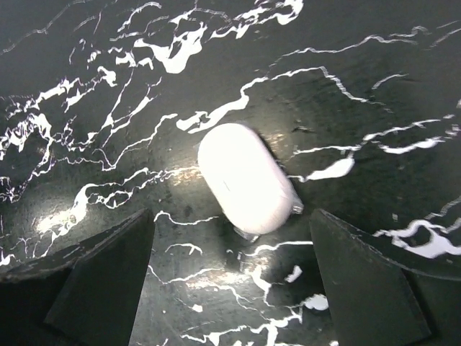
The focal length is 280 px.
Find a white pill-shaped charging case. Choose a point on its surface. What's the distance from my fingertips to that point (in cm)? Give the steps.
Where the fingertips would meet: at (229, 212), depth ≈ 14.9 cm
White pill-shaped charging case: at (253, 191), depth ≈ 15.4 cm
Forward = object depth - fingertip depth = 15.4 - 14.9 = 0.5 cm
Right of the fingertips ≈ 1.3 cm
Down from the fingertips ≈ -1.1 cm
Straight-line distance = √(forward² + right² + down²) = √(0.5² + 1.3² + (-1.1)²) = 1.8 cm
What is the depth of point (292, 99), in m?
0.17
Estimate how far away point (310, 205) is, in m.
0.16
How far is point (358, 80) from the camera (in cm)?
15.7
